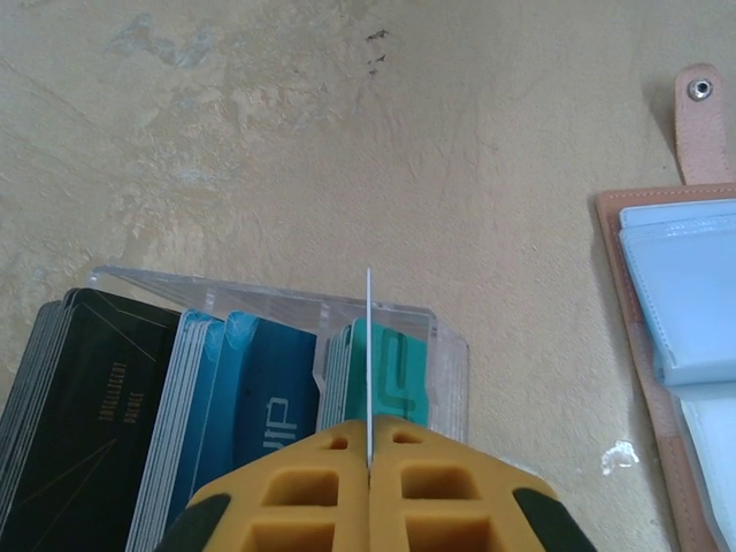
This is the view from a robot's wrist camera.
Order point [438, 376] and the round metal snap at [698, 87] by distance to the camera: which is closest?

point [438, 376]

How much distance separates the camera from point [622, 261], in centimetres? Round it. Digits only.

18

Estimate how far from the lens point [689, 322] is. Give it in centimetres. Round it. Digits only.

16

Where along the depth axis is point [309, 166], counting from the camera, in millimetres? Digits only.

210

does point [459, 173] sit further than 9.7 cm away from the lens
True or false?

True

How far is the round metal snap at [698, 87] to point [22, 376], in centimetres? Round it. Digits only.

28

